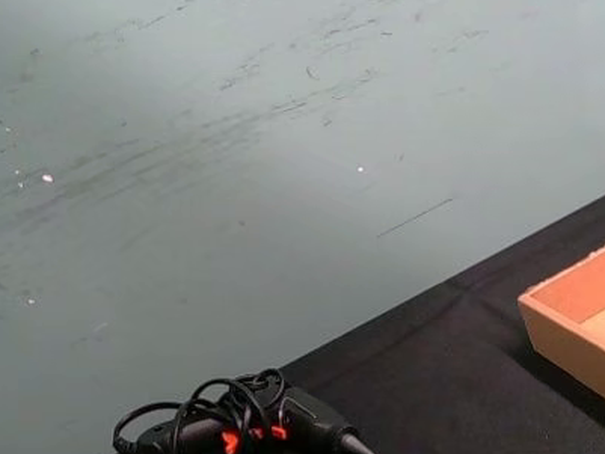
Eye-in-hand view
- The surface at 364,303 closer than the surface at 159,435? True or false?
= False.
- The surface at 399,385 closer than the surface at 439,427? True or false?
= False.
- Camera distance of the surface at 127,222? (in m) Number only.
= 0.678
- Is the surface at 311,73 less than 0.4 m out from the lens? True or false?
= False.
- Camera-to-surface at 26,228 range? (in m) Number only.
= 0.659
- Measure the surface at 364,303 to the surface at 127,222, straight line. (in m) Number only.
= 0.305
